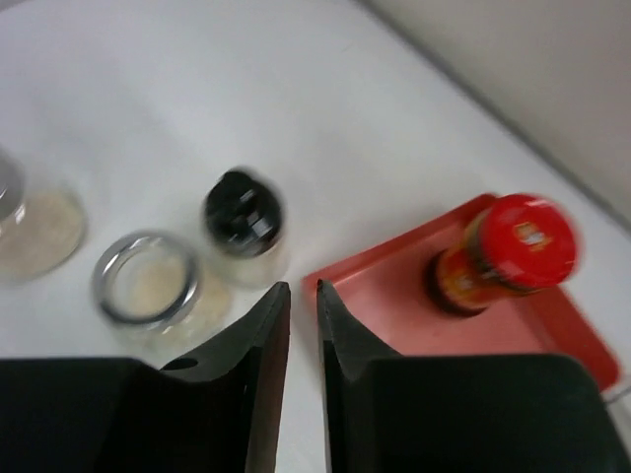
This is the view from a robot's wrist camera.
A grasp on the round jar @ (x=516, y=251) requires a jaw opening of about 6.1 cm.
At its longest, the round jar @ (x=516, y=251) measures roughly 11.9 cm.
